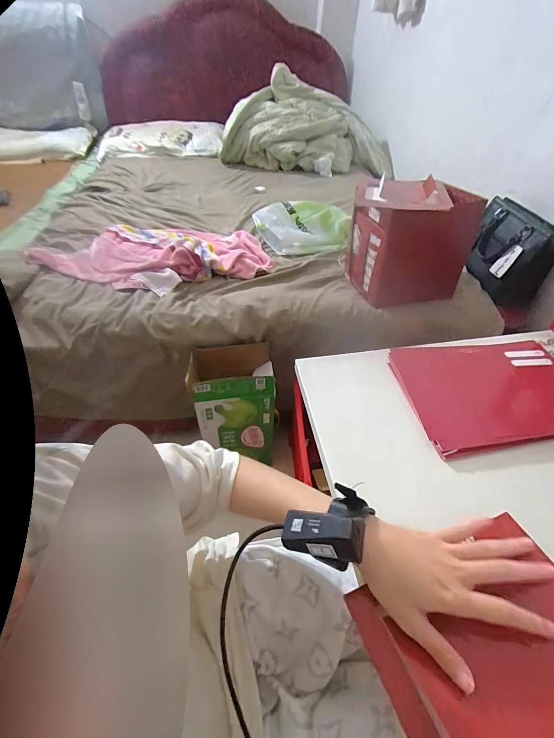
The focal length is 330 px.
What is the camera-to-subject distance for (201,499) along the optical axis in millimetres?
373

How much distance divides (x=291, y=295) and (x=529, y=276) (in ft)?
2.053

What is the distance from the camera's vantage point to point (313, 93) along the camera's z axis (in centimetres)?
165.1

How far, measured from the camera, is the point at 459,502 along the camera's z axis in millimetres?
391

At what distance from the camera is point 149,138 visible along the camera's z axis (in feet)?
5.909

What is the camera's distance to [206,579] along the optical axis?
43.9 cm

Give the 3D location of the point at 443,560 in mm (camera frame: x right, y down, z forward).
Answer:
(146, 168, 291)

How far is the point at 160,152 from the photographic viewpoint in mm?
1802

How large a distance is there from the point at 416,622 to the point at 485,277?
0.931 metres

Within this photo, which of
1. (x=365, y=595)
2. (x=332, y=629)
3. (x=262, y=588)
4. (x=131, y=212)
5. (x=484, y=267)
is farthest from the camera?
(x=131, y=212)

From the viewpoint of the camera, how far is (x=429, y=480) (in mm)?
406

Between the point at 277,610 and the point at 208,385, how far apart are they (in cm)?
42.9

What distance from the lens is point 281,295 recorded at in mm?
818

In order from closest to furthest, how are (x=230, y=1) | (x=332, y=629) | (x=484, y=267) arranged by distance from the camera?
(x=332, y=629)
(x=484, y=267)
(x=230, y=1)

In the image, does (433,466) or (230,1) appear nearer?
(433,466)

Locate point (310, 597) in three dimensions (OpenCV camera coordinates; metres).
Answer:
(0.040, 0.270, 0.392)

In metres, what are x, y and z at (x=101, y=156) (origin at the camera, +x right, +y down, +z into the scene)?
(-0.952, -1.157, 1.798)

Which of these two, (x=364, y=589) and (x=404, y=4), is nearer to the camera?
(x=364, y=589)

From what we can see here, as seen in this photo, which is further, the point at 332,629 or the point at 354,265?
the point at 354,265

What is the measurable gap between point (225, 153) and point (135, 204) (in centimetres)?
74.2

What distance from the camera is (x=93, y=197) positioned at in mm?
1326

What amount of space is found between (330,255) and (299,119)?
0.974 m

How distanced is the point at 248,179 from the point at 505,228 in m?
1.124
